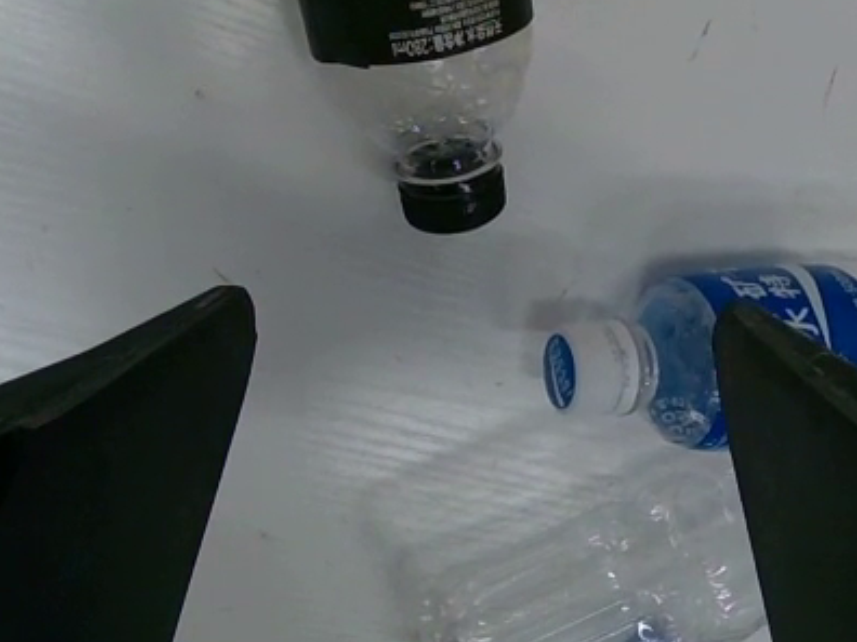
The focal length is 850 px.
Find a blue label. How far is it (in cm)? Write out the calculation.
Pixel: (559, 359)
Endpoints: (559, 336), (559, 407)
Apparent size = 407 - 336 = 71 px
Physical size ≈ 2.3 cm
Distance from the camera = focal length × physical size / apparent size = 850 × 2.3 / 71 = 27.5 cm
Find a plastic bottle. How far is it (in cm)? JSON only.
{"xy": [539, 630], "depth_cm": 34.0}
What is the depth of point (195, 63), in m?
0.241
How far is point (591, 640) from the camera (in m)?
0.350
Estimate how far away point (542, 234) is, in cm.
29.7
